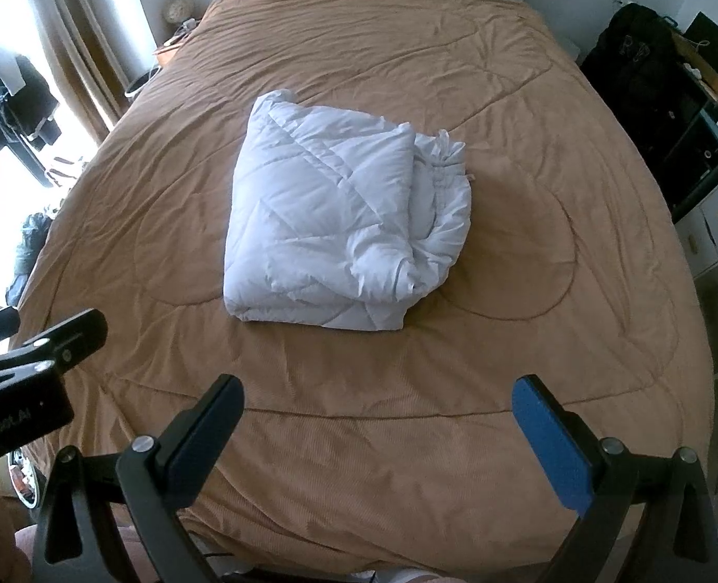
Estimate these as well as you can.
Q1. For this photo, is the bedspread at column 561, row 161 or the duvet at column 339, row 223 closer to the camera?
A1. The duvet.

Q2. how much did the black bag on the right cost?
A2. can't tell from the photo

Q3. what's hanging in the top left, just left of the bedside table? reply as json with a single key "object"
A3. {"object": "curtain"}

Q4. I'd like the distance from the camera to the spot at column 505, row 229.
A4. Around 17.7in.

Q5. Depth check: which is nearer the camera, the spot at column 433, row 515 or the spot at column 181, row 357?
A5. The spot at column 433, row 515.

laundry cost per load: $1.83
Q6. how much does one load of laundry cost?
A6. one load of laundry costs $1.83.

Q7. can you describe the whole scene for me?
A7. it's a bedroom seen from above the foot of a bed, with a folded white quilted blanket lying on a brown cover. dark gripper arms with blue pads reach in from the bottom and left edges. there's a bright area and a curtain on the left, and a black bag near some furniture on the right.

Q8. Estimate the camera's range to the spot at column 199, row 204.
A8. Around 19.3in.

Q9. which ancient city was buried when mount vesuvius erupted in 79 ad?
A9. pompeii was buried by that eruption, along with nearby herculaneum.

